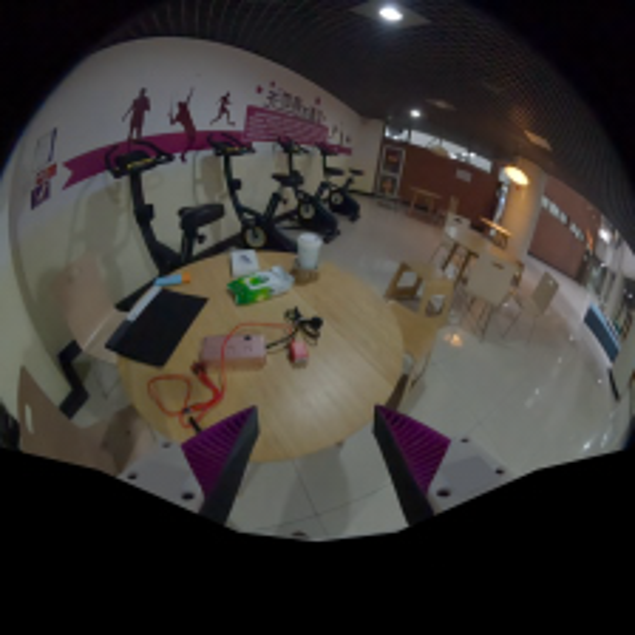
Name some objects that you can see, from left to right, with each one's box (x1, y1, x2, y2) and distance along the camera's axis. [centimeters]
- black folder: [105, 289, 207, 366], 62.5 cm
- black exercise bike: [105, 139, 224, 275], 108.6 cm
- pink phone: [198, 335, 266, 369], 58.2 cm
- black exercise bike: [207, 133, 303, 252], 233.1 cm
- green wet wipes pack: [227, 266, 295, 306], 77.9 cm
- white box: [230, 249, 261, 278], 94.2 cm
- black cable: [266, 306, 323, 349], 71.4 cm
- black exercise bike: [278, 136, 340, 244], 335.7 cm
- white cup: [298, 232, 323, 269], 87.2 cm
- wooden chair: [383, 261, 445, 300], 197.4 cm
- wooden chair: [388, 278, 454, 408], 141.3 cm
- wooden chair: [428, 210, 471, 264], 282.4 cm
- wooden chair: [462, 255, 519, 340], 168.9 cm

